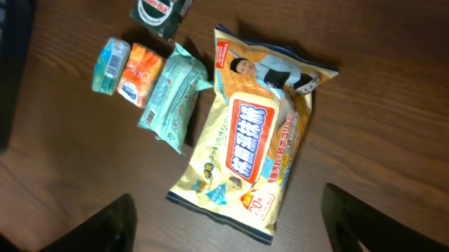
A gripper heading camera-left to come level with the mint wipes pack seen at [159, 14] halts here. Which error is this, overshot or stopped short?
stopped short
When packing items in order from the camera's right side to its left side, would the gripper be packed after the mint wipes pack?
no
